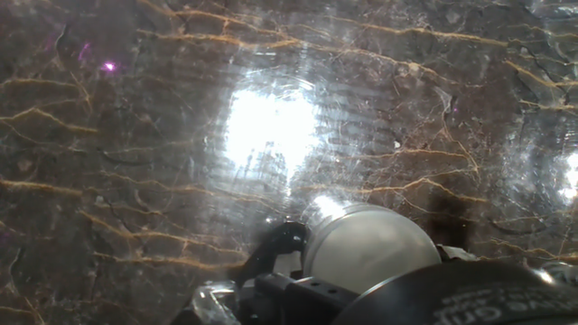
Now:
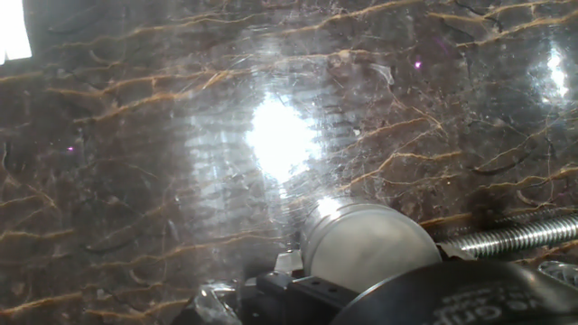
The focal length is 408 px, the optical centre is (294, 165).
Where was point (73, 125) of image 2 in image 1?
[135, 33]
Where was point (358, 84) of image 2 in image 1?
[416, 100]
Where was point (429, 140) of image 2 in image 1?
[461, 178]
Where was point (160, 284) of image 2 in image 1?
[159, 214]
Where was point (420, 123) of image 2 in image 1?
[459, 159]
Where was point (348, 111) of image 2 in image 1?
[396, 122]
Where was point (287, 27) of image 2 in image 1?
[370, 21]
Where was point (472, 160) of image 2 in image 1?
[494, 212]
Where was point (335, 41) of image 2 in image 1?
[409, 52]
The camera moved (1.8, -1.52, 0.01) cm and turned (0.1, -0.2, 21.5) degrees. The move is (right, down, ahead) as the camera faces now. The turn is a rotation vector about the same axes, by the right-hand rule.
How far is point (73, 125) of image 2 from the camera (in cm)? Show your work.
Same point in image 1: (135, 33)
Lens distortion: small
Without the rotation = (135, 33) rotated by (-0.1, 0.2, -21.5) degrees = (100, 101)
Disparity in x = 100 - 73 = 27 px
Pixels from centre = 100 - 294 = -194 px
Depth = (focal length * move right - pixels from centre * move ahead) / disparity = (408 * 1.8 - (-194) * 0.01) / 27 = (734.4 - (-1.94)) / 27 = 736.34 / 27 = 27.3 cm
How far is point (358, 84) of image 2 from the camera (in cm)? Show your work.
Same point in image 1: (416, 100)
Lens distortion: small
Without the rotation = (416, 100) rotated by (-0.1, 0.2, -21.5) degrees = (385, 60)
Disparity in x = 385 - 358 = 27 px
Pixels from centre = 385 - 294 = 91 px
Depth = (focal length * move right - pixels from centre * move ahead) / disparity = (408 * 1.8 - 91 * 0.01) / 27 = (734.4 - 0.91) / 27 = 733.49 / 27 = 27.2 cm
